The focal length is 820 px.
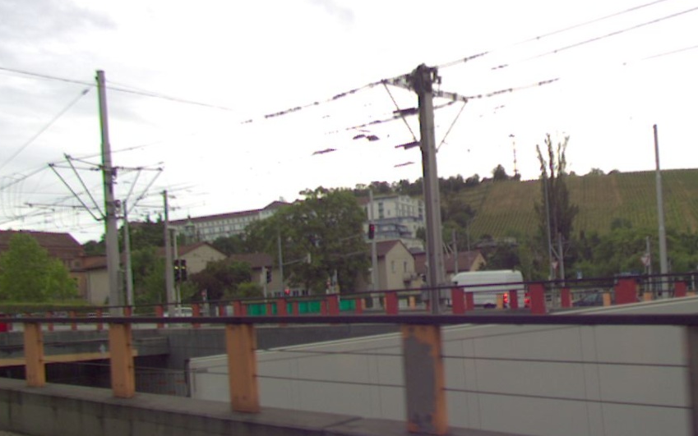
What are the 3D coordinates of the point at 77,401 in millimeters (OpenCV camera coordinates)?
(-9200, 6225, 29385)

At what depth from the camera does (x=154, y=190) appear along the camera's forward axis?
132 ft

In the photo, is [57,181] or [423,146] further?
[57,181]

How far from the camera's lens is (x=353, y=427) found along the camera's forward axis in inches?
309

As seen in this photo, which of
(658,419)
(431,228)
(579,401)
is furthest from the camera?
(431,228)

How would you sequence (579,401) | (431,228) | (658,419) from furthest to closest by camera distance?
(431,228), (579,401), (658,419)

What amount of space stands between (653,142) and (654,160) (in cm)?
129

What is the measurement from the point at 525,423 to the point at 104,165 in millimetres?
35180

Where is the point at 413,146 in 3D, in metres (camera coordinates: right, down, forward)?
(1.88, -1.95, 23.54)

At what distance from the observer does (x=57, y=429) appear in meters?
9.00

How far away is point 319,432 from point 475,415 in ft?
6.68

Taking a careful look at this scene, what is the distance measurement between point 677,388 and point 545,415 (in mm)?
1158

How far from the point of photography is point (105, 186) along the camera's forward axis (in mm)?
39003

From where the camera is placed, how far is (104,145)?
39.3 m

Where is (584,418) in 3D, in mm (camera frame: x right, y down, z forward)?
(1785, 1476, 5963)

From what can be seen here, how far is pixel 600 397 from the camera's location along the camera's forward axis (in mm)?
5865

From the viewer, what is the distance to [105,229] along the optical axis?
3878 centimetres

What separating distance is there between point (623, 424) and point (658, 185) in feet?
176

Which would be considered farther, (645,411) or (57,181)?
(57,181)

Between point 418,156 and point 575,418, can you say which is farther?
point 418,156

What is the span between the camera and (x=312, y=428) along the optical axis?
8328 millimetres

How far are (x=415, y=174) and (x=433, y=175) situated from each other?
2.92 m

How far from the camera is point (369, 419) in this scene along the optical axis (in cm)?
772
